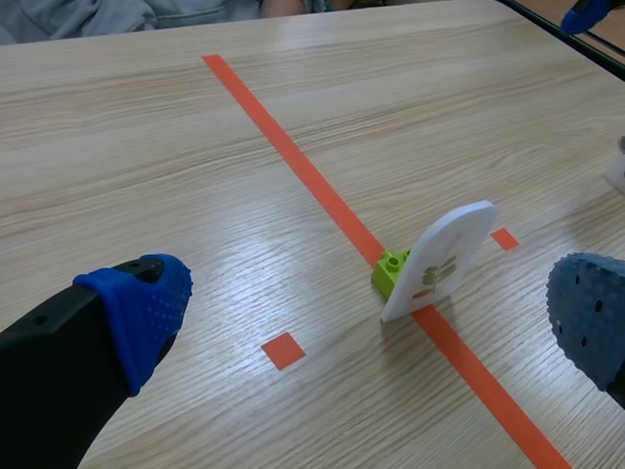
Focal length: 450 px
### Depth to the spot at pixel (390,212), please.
Somewhere near 0.372 m.

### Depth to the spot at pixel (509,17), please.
Somewhere near 0.695 m.

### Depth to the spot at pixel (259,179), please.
Somewhere near 0.373 m.

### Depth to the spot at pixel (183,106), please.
Somewhere near 0.418 m.

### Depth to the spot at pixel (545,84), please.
Somewhere near 0.571 m.

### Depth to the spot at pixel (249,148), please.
Somewhere near 0.396 m.

